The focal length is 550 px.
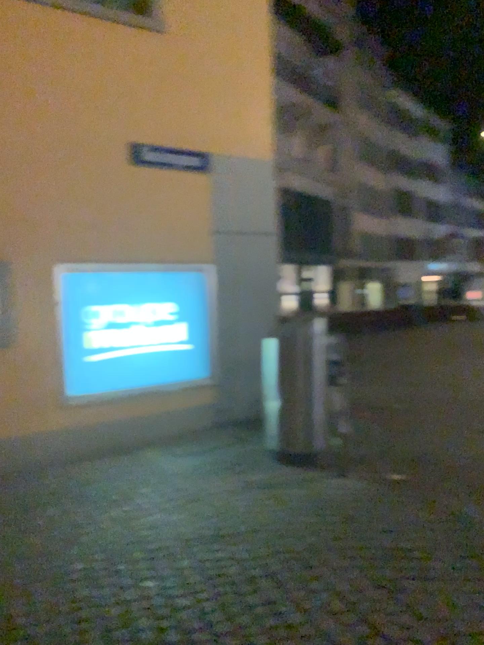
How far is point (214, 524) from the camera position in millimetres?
3482

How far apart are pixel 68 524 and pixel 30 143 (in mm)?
3132

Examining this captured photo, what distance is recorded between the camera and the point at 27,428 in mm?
4703

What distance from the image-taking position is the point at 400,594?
2.64m

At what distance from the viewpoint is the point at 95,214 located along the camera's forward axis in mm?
4996

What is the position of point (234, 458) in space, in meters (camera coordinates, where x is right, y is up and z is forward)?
(-0.06, -1.24, 4.73)

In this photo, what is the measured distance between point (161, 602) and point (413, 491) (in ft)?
6.80

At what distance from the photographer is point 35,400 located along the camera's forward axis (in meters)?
4.72

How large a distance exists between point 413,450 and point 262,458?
4.35ft

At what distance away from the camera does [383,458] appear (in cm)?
462

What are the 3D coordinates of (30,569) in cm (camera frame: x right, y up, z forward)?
(-117, -141, 303)

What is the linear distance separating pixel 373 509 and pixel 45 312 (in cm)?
310

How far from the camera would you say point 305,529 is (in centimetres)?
337

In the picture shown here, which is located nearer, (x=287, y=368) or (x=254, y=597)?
(x=254, y=597)

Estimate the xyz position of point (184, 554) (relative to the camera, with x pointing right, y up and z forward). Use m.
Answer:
(-0.32, -1.36, 3.11)

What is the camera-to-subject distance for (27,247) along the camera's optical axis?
462 cm

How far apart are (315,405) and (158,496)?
59.9 inches

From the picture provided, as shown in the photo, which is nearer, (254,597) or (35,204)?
(254,597)

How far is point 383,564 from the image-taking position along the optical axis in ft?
9.60

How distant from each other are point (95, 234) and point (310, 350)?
2.20 m
